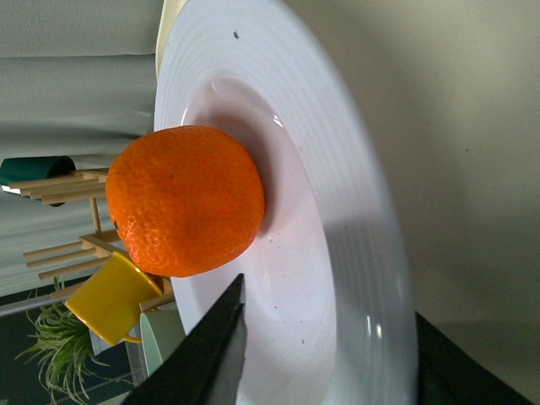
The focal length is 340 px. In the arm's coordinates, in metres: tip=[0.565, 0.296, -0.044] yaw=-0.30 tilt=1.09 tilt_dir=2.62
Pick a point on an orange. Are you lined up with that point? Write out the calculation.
Orange: pixel (184, 191)
Where the gripper would land if lowered straight down: (296, 281)
Gap right in the image ≈ -0.055 m
Gap up in the image ≈ 0.015 m
Image right, in the arm's axes = (cos(yaw), sin(yaw)) = (cos(-0.30), sin(-0.30)) = (0.955, -0.296)
Image up, in the arm's axes = (-sin(yaw), cos(yaw)) = (0.296, 0.955)
Move = gap right × image right + gap up × image up = -0.055 × (0.955, -0.296) + 0.015 × (0.296, 0.955) = (-0.048, 0.031) m
New position = tip + move = (0.565, 0.296) + (-0.048, 0.031) = (0.517, 0.327) m
Distance to move = √((-0.048)² + 0.031²) = 0.057 m
Lined up (within 0.02 m)? 0.057 ≥ 0.02, so no
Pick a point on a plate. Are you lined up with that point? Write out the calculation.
Plate: pixel (246, 72)
Where the gripper would land if lowered straight down: (296, 281)
Gap right in the image ≈ -0.037 m
Gap up in the image ≈ 0.060 m
Image right, in the arm's axes = (cos(yaw), sin(yaw)) = (cos(-0.30), sin(-0.30)) = (0.955, -0.296)
Image up, in the arm's axes = (-sin(yaw), cos(yaw)) = (0.296, 0.955)
Move = gap right × image right + gap up × image up = -0.037 × (0.955, -0.296) + 0.060 × (0.296, 0.955) = (-0.018, 0.068) m
New position = tip + move = (0.565, 0.296) + (-0.018, 0.068) = (0.547, 0.364) m
Distance to move = √((-0.018)² + 0.068²) = 0.070 m
Lined up (within 0.02 m)? 0.070 ≥ 0.02, so no
